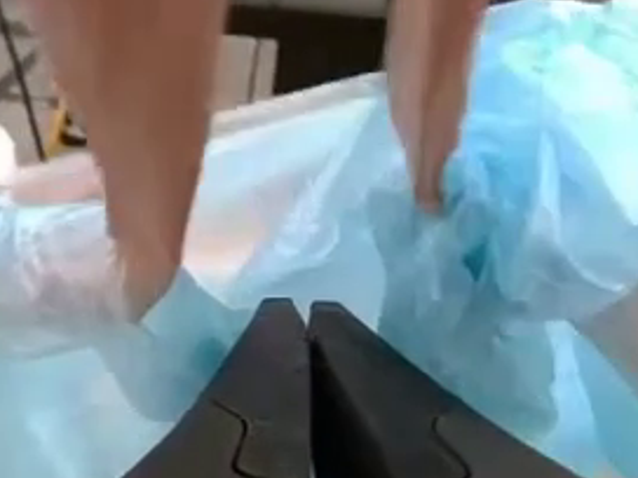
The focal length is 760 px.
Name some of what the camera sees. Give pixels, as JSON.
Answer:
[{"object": "bag", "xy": [589, 172]}]

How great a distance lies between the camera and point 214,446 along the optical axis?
0.06 m

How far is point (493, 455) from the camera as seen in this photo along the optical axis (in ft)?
0.21

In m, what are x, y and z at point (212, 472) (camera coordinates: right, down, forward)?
(-0.008, 0.018, 0.060)

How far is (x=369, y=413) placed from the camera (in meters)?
0.07

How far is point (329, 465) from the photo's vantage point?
3.36 inches

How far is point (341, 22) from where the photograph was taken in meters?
0.78

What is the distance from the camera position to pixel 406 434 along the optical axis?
68mm

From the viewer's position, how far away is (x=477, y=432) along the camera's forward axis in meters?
0.07

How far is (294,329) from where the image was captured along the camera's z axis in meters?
0.09
